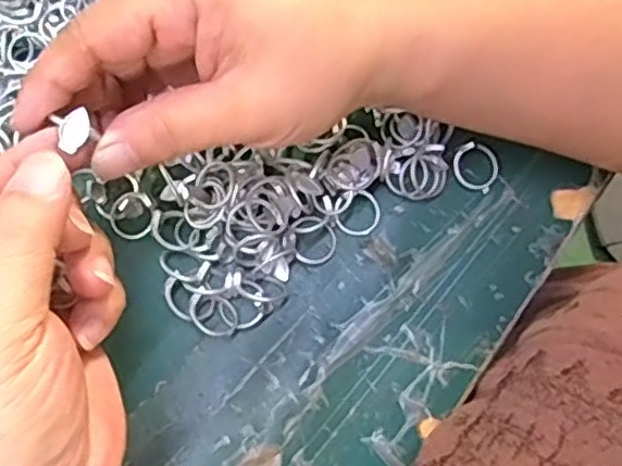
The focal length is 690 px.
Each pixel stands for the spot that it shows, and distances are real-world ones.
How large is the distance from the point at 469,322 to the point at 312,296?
64 millimetres

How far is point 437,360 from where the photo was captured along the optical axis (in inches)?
11.31

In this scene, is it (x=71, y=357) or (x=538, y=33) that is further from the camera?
(x=538, y=33)

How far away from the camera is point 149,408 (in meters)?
0.280

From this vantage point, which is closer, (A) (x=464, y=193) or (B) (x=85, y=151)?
(B) (x=85, y=151)

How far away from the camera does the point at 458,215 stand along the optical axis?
0.301 m

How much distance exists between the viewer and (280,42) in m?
0.207

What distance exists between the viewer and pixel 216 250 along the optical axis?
28.6 centimetres

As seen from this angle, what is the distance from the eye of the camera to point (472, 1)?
0.239 m

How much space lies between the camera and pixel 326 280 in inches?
11.54

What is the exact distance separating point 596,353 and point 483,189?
10.2 centimetres

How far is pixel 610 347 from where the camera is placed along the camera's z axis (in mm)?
215

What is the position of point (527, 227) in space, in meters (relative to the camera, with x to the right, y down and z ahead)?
(0.091, -0.003, 0.301)

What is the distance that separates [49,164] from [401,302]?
6.19 inches

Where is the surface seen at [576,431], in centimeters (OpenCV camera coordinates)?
(7.3, 5.4, 20.2)

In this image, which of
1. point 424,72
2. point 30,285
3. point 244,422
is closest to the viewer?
point 30,285

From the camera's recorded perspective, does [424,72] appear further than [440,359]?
No

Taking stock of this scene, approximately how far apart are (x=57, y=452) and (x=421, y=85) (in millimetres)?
161

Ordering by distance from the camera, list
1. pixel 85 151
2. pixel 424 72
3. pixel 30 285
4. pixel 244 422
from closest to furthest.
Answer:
1. pixel 30 285
2. pixel 85 151
3. pixel 424 72
4. pixel 244 422

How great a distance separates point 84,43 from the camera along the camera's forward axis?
0.662 ft

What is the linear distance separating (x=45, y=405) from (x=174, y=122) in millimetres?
91

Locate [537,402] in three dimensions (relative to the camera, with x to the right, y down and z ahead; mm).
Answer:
(68, 51, 220)

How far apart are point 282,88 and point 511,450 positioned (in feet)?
0.419
